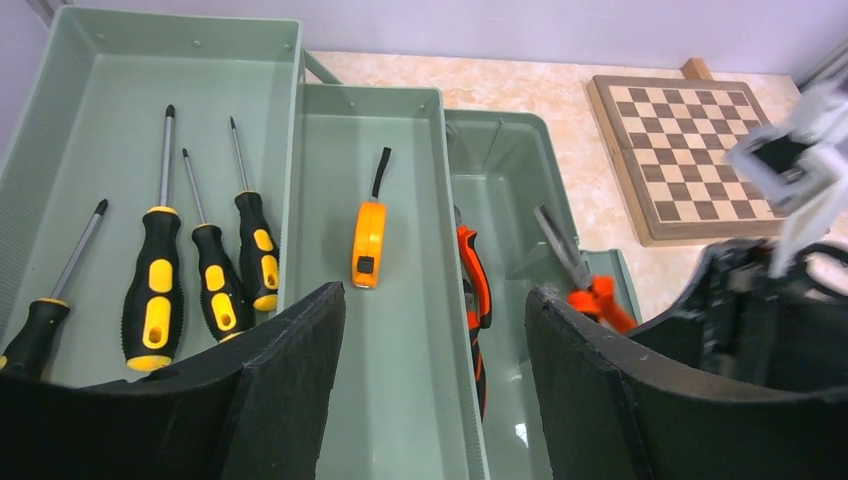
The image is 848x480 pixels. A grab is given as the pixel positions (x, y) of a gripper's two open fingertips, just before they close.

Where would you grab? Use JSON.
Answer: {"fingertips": [[343, 242], [397, 253]]}

